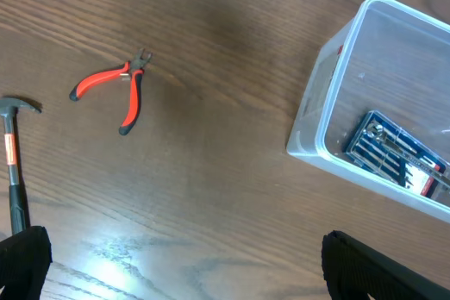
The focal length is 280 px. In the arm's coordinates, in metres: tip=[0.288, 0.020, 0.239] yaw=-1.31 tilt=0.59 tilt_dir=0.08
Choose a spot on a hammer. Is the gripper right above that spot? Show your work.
Hammer: pixel (4, 107)
Where the gripper would land: (161, 197)
Gap right in the picture ≈ -0.185 m
Gap up in the picture ≈ 0.103 m
Picture right, in the arm's axes = (cos(yaw), sin(yaw)) = (cos(-1.31), sin(-1.31)) = (0.258, -0.966)
Picture up, in the arm's axes = (-sin(yaw), cos(yaw)) = (0.966, 0.258)
Move = gap right × picture right + gap up × picture up = -0.185 × (0.258, -0.966) + 0.103 × (0.966, 0.258) = (0.052, 0.205) m
Goal = tip + move = (0.288, 0.020) + (0.052, 0.205) = (0.340, 0.225) m
Length of the move = √(0.052² + 0.205²) = 0.211 m
Lined up (within 0.02 m)? 0.211 ≥ 0.02, so no
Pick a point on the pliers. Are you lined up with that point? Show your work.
Pliers: pixel (132, 67)
Where the gripper would land: (161, 197)
Gap right in the picture ≈ -0.039 m
Gap up in the picture ≈ 0.160 m
Picture right, in the arm's axes = (cos(yaw), sin(yaw)) = (cos(-1.31), sin(-1.31)) = (0.258, -0.966)
Picture up, in the arm's axes = (-sin(yaw), cos(yaw)) = (0.966, 0.258)
Move = gap right × picture right + gap up × picture up = -0.039 × (0.258, -0.966) + 0.160 × (0.966, 0.258) = (0.144, 0.079) m
Goal = tip + move = (0.288, 0.020) + (0.144, 0.079) = (0.432, 0.099) m
Length of the move = √(0.144² + 0.079²) = 0.164 m
Lined up (within 0.02 m)? 0.164 ≥ 0.02, so no
